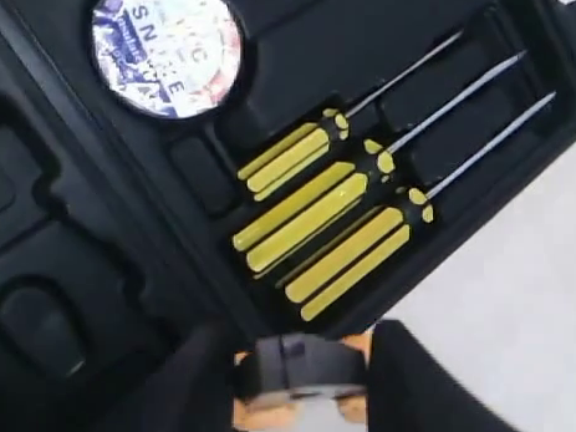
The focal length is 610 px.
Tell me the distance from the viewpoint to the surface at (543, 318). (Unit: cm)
roughly 33.1 cm
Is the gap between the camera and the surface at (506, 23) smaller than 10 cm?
no
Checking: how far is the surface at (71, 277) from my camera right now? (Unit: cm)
roughly 20.0 cm
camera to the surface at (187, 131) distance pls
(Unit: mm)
roughly 212 mm
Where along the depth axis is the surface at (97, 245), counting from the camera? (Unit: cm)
roughly 20.2 cm
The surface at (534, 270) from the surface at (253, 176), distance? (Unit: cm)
roughly 18.5 cm
